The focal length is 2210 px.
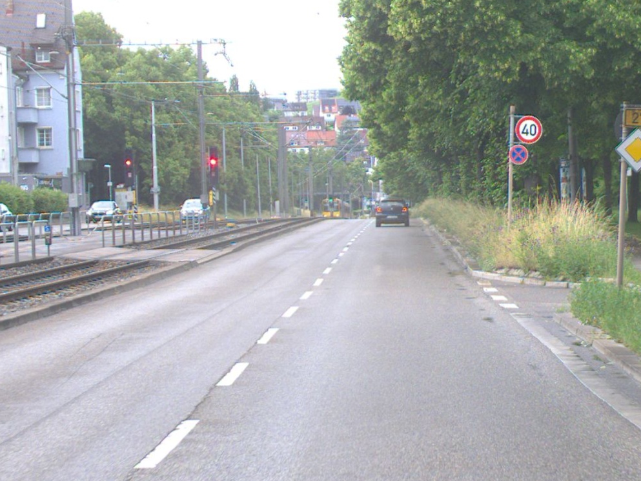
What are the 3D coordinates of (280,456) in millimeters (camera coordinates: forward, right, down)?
(13162, -238, 1278)

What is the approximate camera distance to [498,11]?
49.8 meters

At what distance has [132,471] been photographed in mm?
12324

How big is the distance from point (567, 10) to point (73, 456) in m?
41.2

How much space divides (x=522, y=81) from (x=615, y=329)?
1137 inches

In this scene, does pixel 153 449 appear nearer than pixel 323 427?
Yes

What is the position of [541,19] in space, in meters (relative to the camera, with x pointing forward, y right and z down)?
(50.57, 5.06, -5.04)

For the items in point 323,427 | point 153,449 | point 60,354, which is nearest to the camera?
point 153,449

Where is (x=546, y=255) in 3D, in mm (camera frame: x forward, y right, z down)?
(43023, 4409, 283)

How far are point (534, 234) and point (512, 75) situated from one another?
9.63 meters

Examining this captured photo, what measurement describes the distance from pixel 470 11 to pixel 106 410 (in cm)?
3491

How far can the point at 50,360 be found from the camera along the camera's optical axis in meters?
20.9

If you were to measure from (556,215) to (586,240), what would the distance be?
4977 mm

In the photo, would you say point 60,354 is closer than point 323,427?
No

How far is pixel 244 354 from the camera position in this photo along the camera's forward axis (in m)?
21.7

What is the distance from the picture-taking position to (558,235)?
41896mm

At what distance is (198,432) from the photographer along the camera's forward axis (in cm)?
1451

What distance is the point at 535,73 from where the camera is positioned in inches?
2083

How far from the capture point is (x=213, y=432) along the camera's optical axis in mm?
14585

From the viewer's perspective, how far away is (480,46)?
180 feet

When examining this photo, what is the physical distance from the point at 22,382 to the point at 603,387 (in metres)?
4.87

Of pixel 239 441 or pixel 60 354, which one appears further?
pixel 60 354

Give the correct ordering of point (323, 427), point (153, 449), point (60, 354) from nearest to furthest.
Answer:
point (153, 449) → point (323, 427) → point (60, 354)
